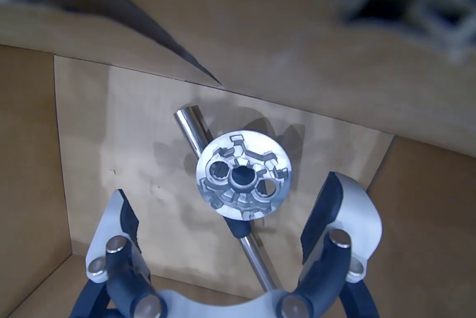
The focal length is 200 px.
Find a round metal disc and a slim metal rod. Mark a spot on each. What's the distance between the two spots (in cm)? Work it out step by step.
Round metal disc: pixel (243, 173), depth ≈ 12.9 cm
Slim metal rod: pixel (192, 129), depth ≈ 16.2 cm
Gap across the image ≈ 5.3 cm
Depth gap = 16.2 - 12.9 = 3.3 cm
Straight-line distance = √(gap across the image² + depth gap²) = √(5.3² + 3.3²) = 6.2 cm
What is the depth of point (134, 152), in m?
0.19
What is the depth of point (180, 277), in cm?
24.0
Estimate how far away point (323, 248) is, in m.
0.07
